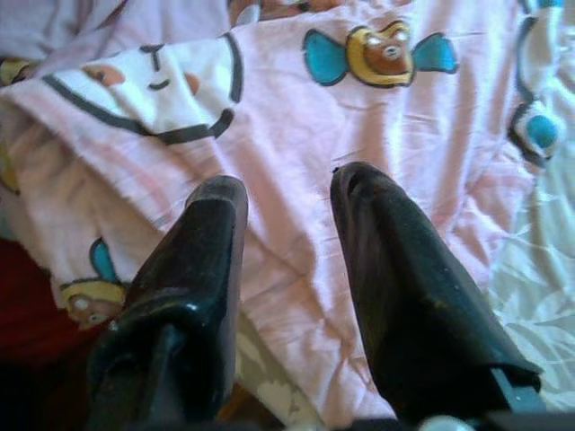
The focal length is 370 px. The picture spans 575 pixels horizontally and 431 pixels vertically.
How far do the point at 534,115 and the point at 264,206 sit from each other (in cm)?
25.2

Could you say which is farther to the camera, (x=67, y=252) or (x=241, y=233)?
(x=67, y=252)

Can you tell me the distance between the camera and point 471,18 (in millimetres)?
326

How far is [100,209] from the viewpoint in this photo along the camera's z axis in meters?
0.28

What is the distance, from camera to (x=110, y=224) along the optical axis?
27.6 centimetres

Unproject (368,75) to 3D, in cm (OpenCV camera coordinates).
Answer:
(7.4, -12.0, 30.9)

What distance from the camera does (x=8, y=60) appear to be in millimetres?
336

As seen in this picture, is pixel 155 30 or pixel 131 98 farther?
pixel 155 30

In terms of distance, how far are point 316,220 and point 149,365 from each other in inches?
8.56

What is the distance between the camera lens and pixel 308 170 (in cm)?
28.4

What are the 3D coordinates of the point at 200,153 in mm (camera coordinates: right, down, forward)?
(-63, -44, 269)

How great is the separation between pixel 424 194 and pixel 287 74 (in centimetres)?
15.4

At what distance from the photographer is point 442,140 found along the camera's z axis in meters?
0.30

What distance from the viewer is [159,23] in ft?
1.10

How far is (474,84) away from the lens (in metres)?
0.31

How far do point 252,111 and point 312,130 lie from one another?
51mm

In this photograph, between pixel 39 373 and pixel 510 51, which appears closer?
pixel 510 51

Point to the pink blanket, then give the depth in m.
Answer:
(395,117), 0.299 m
